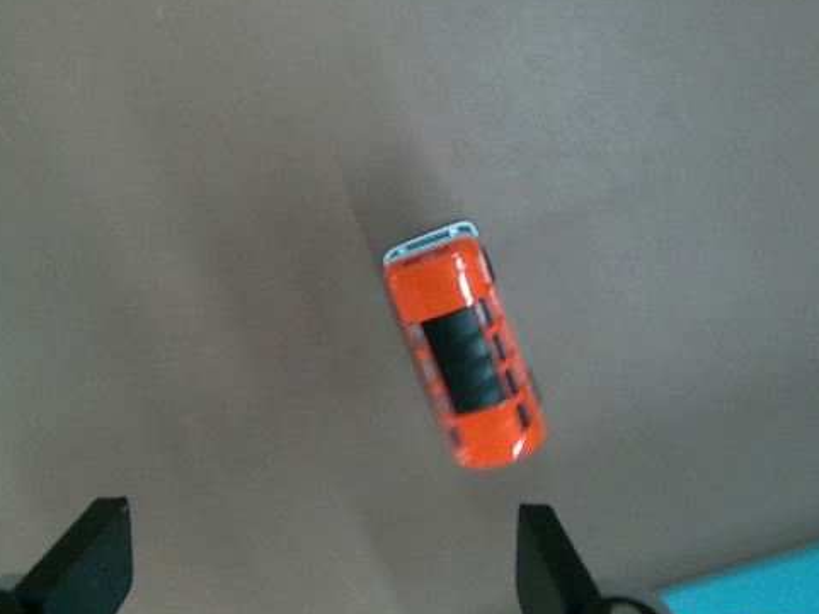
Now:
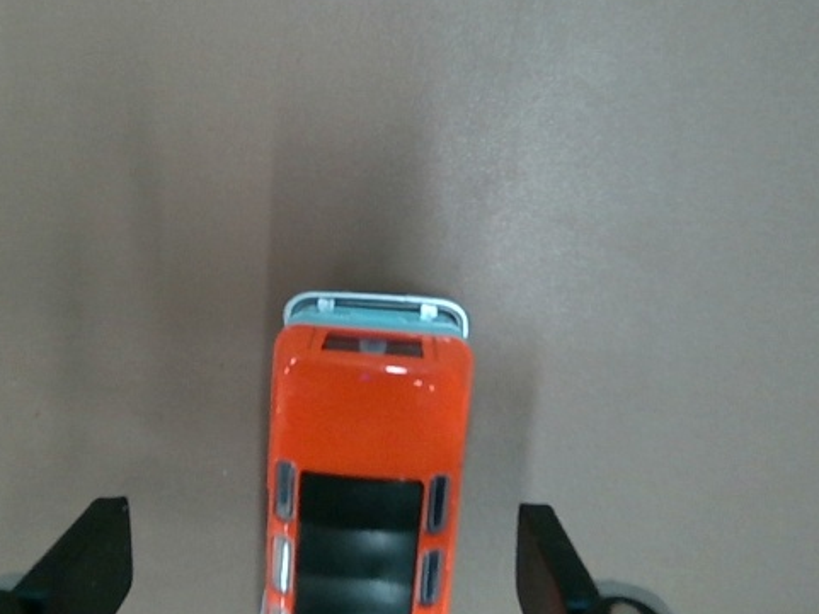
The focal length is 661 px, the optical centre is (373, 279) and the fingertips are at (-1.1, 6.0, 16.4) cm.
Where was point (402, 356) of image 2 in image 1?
[442, 254]
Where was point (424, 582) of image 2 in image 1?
[496, 351]
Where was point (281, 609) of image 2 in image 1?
[440, 391]
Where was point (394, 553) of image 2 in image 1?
[477, 343]
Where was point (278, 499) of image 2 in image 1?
[415, 340]
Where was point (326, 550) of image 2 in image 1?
[446, 353]
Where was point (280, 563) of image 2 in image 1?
[429, 370]
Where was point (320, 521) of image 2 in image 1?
[437, 341]
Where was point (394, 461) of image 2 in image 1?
[457, 300]
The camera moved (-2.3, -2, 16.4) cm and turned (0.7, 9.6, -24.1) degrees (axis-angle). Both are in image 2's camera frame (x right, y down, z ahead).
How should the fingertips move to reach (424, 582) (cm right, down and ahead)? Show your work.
Same point in image 1: (496, 351)
Lens distortion: small
Without the rotation = (496, 351) rotated by (-0.7, -9.6, 24.1) degrees = (346, 379)
Parallax in y = 379 - 582 = -203 px
Pixels from centre = 379 - 279 = 100 px
Depth = (focal length * move down - pixels from centre * move ahead) / parallax = (661 * (-2) - 100 * 16.4) / (-203) = (-1322 - 1640) / (-203) = -2962 / (-203) = 14.6 cm
Right of the camera = (x - centre x) * depth / focal length = (424 - 373) * 14.6 / 661 = 1.1 cm
Down from the camera = (y - centre y) * depth / focal length = (582 - 279) * 14.6 / 661 = 6.7 cm
Offset = (right, down, depth) - fingertips = (1.1, 6.7, 14.6) - (-1.1, 6.0, 16.4) = (2.2, 0.7, -1.8) cm
If I closed now, would that point be between the fingertips? maybe
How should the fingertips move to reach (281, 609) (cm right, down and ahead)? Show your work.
Same point in image 1: (440, 391)
Lens distortion: small
Without the rotation = (440, 391) rotated by (-0.7, -9.6, 24.1) degrees = (279, 394)
Parallax in y = 394 - 609 = -215 px
Pixels from centre = 394 - 279 = 115 px
Depth = (focal length * move down - pixels from centre * move ahead) / parallax = (661 * (-2) - 115 * 16.4) / (-215) = (-1322 - 1886) / (-215) = -3208 / (-215) = 14.9 cm
Right of the camera = (x - centre x) * depth / focal length = (281 - 373) * 14.9 / 661 = -2.1 cm
Down from the camera = (y - centre y) * depth / focal length = (609 - 279) * 14.9 / 661 = 7.4 cm
Offset = (right, down, depth) - fingertips = (-2.1, 7.4, 14.9) - (-1.1, 6.0, 16.4) = (-1.0, 1.4, -1.5) cm
If I closed now, would that point be between the fingertips? maybe
